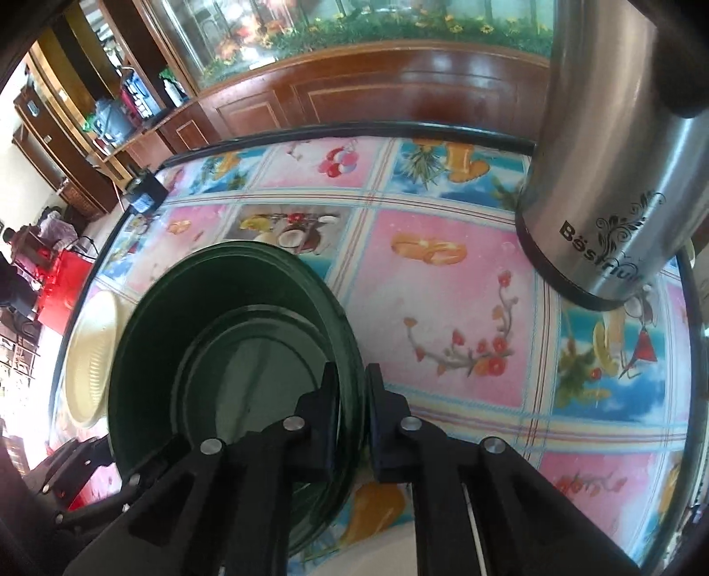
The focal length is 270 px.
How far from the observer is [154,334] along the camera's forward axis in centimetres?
15.4

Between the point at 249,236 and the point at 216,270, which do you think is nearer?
the point at 216,270

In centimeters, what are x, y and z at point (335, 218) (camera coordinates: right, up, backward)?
(-1.4, 6.6, -21.5)

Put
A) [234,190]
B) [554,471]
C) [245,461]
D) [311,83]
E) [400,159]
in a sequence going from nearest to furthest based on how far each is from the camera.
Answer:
[245,461] → [554,471] → [400,159] → [234,190] → [311,83]

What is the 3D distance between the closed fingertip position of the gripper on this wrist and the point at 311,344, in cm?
4.6

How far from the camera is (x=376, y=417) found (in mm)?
84

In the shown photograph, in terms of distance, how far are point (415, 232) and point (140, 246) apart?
355 millimetres

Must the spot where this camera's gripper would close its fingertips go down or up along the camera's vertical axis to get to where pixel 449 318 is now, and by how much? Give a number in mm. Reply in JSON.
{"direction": "up", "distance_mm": 25}

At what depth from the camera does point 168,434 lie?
14.9 cm

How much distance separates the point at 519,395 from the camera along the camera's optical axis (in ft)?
0.427

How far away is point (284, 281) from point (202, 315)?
81 mm

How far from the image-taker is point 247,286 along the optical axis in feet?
0.542

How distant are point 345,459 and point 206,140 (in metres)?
1.440

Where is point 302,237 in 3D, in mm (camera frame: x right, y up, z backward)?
(-40, 51, -215)

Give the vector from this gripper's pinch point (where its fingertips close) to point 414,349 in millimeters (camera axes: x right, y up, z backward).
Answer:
(36, 7, -28)

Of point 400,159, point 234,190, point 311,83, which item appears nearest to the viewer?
point 400,159

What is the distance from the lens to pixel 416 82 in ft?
2.121

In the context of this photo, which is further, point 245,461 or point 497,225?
point 497,225

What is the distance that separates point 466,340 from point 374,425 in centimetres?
9.5

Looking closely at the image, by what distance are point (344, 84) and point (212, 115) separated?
64.9cm

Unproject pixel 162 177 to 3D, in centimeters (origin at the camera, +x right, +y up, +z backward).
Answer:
(-33.7, 21.8, -36.5)

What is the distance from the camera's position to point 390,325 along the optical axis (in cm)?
16.7

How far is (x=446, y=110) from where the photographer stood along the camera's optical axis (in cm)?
71.2

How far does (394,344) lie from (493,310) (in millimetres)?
67

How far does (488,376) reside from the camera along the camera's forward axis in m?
0.140

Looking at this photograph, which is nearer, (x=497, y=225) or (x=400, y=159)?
(x=497, y=225)

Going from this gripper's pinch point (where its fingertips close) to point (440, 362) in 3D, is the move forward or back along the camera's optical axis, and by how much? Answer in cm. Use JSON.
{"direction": "forward", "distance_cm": 2.1}
